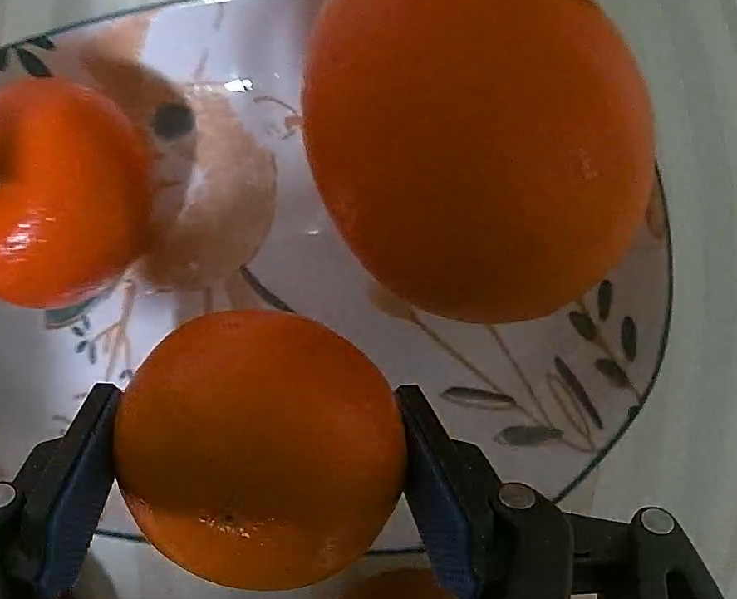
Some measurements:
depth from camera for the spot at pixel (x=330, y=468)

8.0 centimetres.

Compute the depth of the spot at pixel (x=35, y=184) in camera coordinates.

9.0 centimetres.

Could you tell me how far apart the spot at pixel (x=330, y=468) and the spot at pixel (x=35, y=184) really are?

8.2 centimetres.

